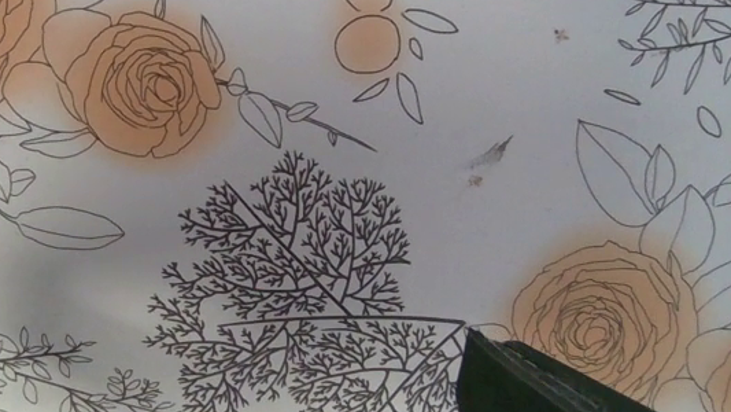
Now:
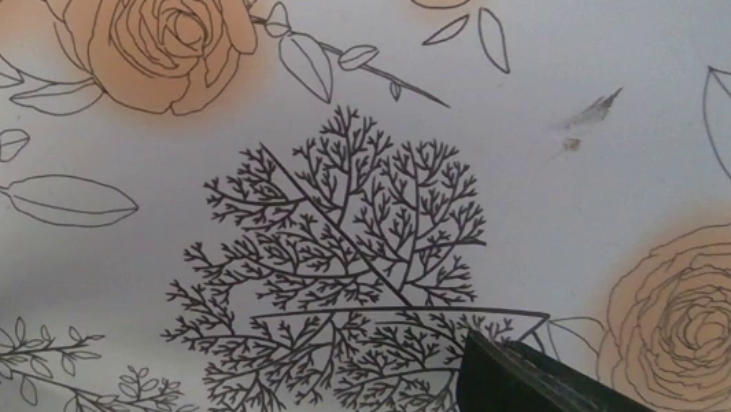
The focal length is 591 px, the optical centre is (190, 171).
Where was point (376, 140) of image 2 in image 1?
[318, 178]
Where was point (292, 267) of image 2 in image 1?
[252, 282]
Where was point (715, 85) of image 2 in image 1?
[584, 134]
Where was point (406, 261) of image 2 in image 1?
[345, 277]
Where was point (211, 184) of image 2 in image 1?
[184, 214]
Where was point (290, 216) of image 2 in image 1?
[249, 240]
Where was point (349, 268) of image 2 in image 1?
[298, 283]
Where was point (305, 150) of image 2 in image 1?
[260, 186]
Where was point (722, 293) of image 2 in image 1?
[602, 302]
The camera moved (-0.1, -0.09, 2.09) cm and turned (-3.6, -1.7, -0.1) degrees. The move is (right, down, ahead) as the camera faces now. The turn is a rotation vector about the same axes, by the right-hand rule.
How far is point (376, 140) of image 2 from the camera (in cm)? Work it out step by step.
Match in image 1: (318, 178)
Lens distortion: small
With the camera's turn undone = (318, 178) rotated by (3.6, 1.7, 0.1) degrees = (337, 141)
Parallax in x = 337 − 376 = -39 px
Pixels from centre = 337 − 190 = 147 px
Depth = (focal length × move right − pixels from centre × move ahead) / parallax = (591 × (-0.1) − 147 × 2.09) / (-39) = (-59.1 − 307.23) / (-39) = -366.33 / (-39) = 9.4 cm
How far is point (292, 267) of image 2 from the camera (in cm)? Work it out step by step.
Match in image 1: (252, 282)
Lens distortion: small
With the camera's turn undone = (252, 282) rotated by (3.6, 1.7, 0.1) degrees = (269, 244)
Parallax in x = 269 − 292 = -23 px
Pixels from centre = 269 − 190 = 79 px
Depth = (focal length × move right − pixels from centre × move ahead) / parallax = (591 × (-0.1) − 79 × 2.09) / (-23) = (-59.1 − 165.11) / (-23) = -224.21 / (-23) = 9.7 cm
